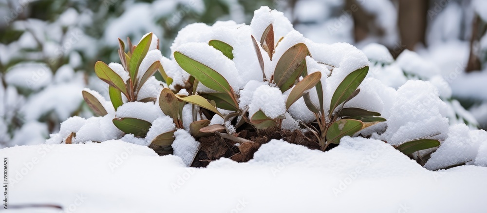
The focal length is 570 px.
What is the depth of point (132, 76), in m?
0.791
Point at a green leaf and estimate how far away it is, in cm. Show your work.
Location: (203, 74)
Endpoints: (174, 55), (233, 92)
Apparent size = √((233 - 174)² + (92 - 55)²) = 70 px
Physical size ≈ 8.5 cm
Depth = focal length · physical size / apparent size = 570 · 8.5 / 70 = 69.2 cm
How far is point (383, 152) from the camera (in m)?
0.666
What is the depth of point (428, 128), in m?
0.723
